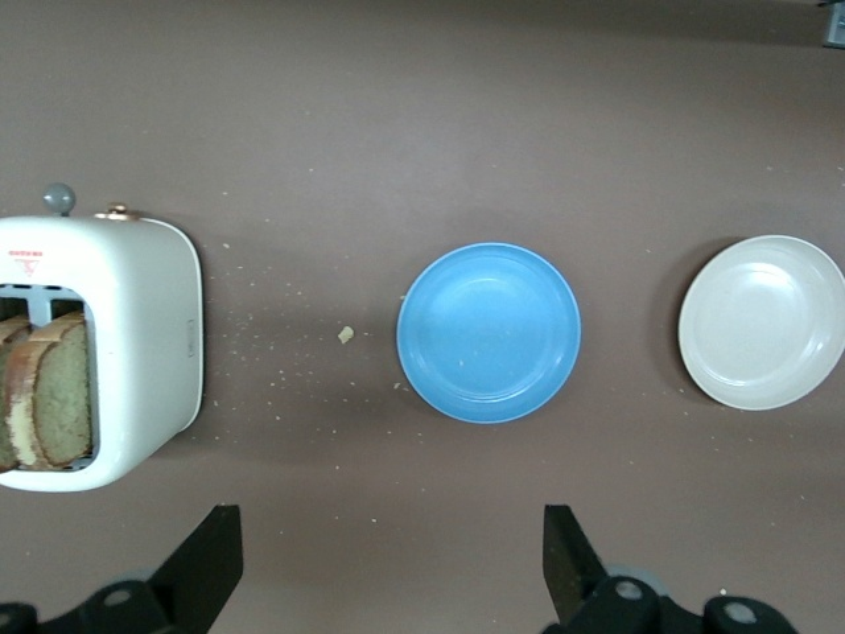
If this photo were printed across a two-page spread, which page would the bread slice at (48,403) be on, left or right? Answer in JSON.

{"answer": "left"}

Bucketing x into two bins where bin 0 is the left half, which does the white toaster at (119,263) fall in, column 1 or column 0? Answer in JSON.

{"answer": "column 0"}

